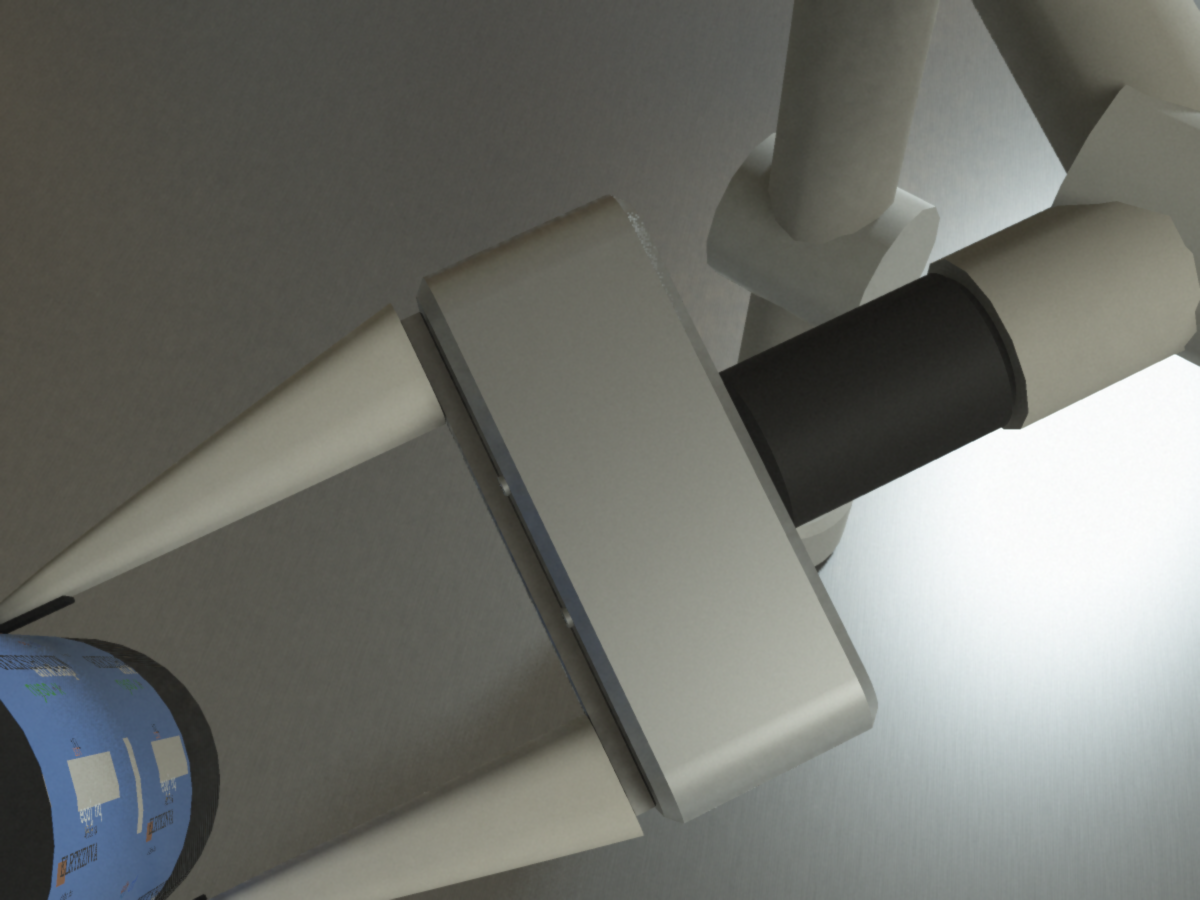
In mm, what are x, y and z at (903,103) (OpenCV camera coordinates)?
(104, -118, 523)

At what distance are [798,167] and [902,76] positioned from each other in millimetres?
53

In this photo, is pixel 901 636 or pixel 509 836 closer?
pixel 509 836

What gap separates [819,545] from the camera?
0.69 m

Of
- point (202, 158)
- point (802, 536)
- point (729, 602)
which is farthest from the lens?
point (202, 158)

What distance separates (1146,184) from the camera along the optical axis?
37.3 cm

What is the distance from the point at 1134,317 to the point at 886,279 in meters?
0.21

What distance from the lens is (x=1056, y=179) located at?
915mm

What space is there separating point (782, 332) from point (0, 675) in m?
0.40

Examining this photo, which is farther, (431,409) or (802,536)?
(802,536)

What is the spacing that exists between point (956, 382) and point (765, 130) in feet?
1.94

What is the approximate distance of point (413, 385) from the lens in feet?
1.19

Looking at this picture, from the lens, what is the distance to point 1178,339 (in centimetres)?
37.8

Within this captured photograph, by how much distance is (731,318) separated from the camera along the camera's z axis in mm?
817

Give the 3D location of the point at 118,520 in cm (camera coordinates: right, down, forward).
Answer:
(-11.3, 1.7, 36.0)

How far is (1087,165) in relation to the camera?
1.242 ft

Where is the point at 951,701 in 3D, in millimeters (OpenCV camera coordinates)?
(154, 110, 668)

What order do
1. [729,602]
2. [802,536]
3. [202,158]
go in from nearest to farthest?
[729,602]
[802,536]
[202,158]

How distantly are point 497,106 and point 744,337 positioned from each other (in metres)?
0.35

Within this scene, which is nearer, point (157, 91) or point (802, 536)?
point (802, 536)

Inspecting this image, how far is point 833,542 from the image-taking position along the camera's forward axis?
0.70 metres

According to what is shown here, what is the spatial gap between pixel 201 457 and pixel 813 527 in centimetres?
37.5

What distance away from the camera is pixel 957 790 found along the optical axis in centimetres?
63.9
